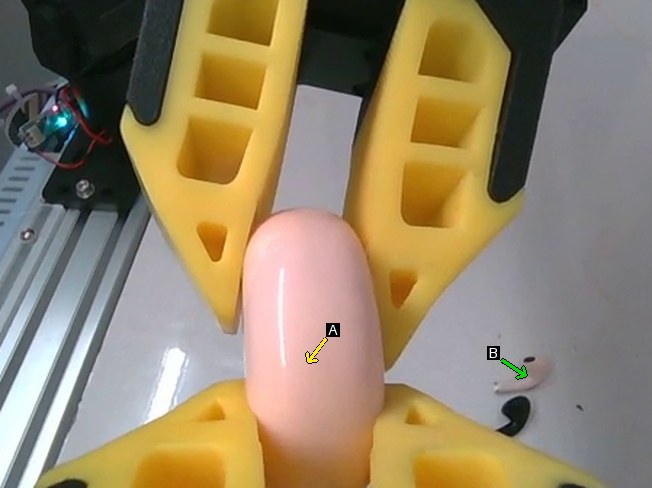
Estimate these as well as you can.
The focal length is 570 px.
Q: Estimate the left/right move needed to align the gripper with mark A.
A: left by 0.2 centimetres
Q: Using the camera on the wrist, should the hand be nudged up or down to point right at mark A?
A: up
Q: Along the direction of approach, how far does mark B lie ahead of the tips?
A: 17.3 centimetres
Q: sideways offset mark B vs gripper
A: right by 11.5 centimetres
